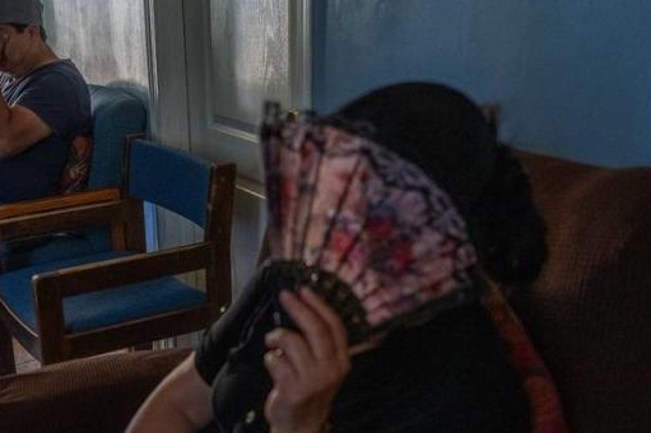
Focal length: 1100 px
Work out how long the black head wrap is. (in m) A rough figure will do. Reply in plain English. Around 0.3 m, longest side.
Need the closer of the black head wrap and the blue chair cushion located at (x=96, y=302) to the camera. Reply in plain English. It's the black head wrap.
